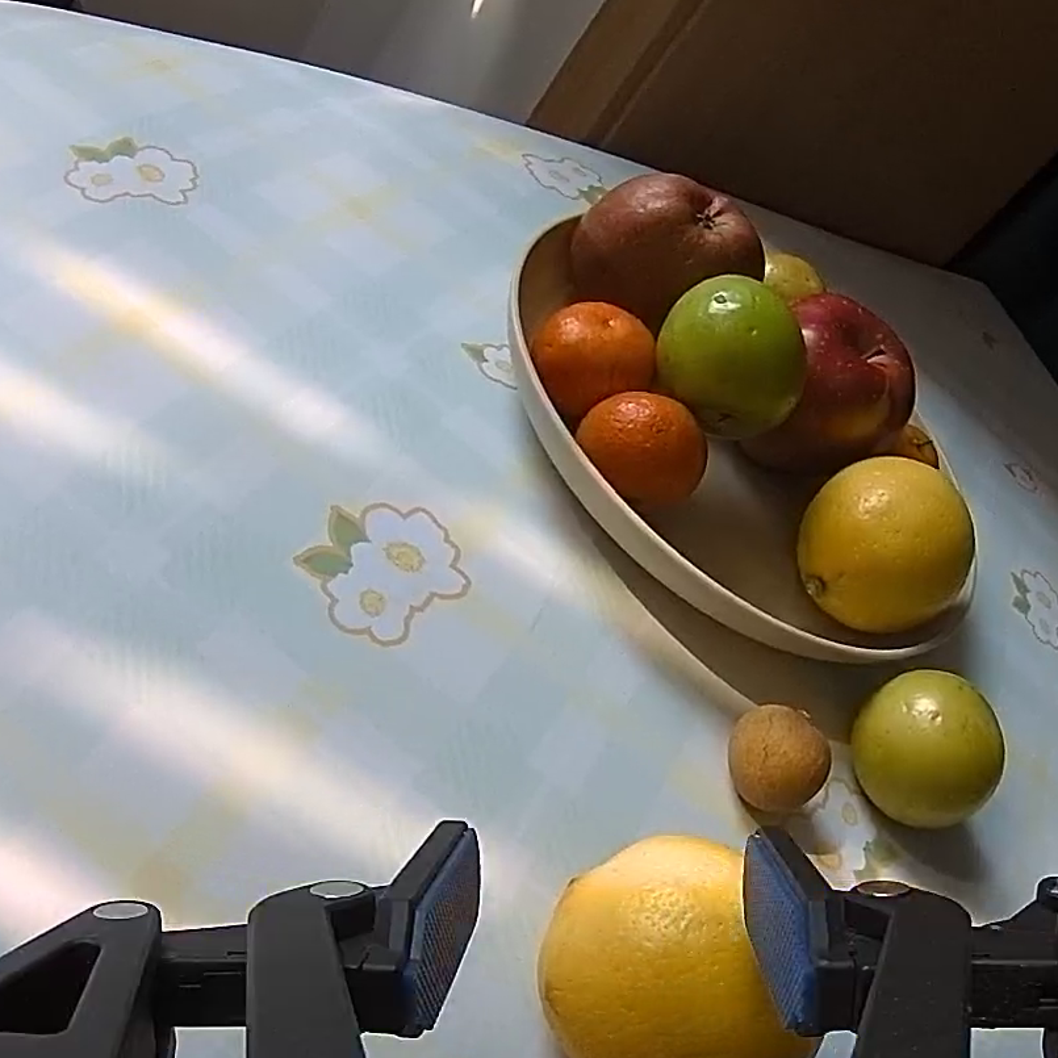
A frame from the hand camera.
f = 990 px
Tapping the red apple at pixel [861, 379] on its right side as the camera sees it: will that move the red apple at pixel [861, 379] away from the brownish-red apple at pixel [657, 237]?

no

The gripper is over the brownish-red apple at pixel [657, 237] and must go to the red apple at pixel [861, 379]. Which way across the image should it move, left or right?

right

